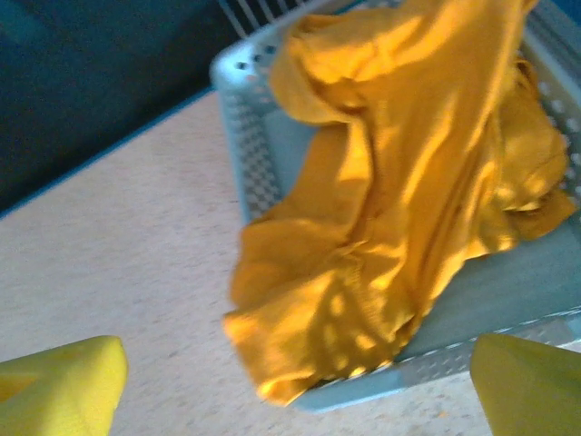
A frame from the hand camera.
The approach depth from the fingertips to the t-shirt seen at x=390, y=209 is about 14 cm.
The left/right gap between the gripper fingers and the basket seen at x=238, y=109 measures 5 cm left.
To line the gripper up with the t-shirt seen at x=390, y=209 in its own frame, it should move 6 cm right and 2 cm down.
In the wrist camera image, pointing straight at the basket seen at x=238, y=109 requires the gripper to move up.
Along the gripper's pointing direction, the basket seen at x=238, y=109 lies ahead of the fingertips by 26 cm.
